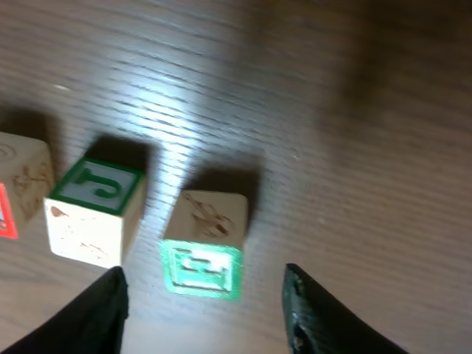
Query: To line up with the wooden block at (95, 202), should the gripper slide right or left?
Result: Left.
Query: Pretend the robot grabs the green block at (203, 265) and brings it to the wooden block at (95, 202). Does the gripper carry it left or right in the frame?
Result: Left.
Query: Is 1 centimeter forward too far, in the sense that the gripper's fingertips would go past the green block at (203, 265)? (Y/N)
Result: N.
